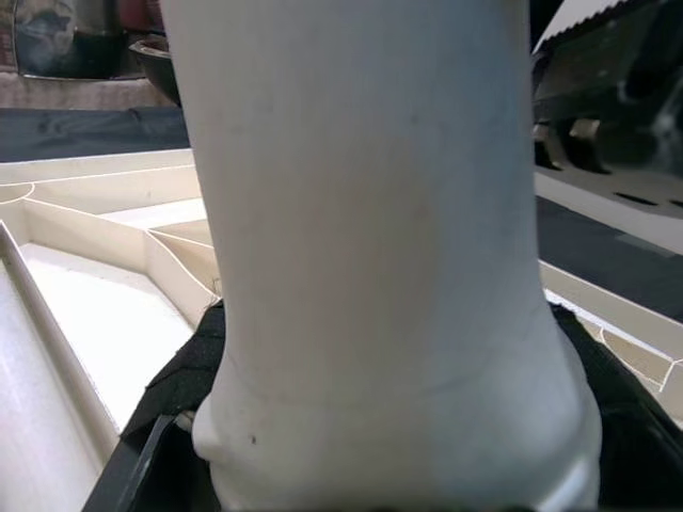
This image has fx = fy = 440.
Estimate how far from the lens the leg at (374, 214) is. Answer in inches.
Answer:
2.4 inches
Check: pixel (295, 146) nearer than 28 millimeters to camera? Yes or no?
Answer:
no
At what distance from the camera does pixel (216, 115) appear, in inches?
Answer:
2.5 inches
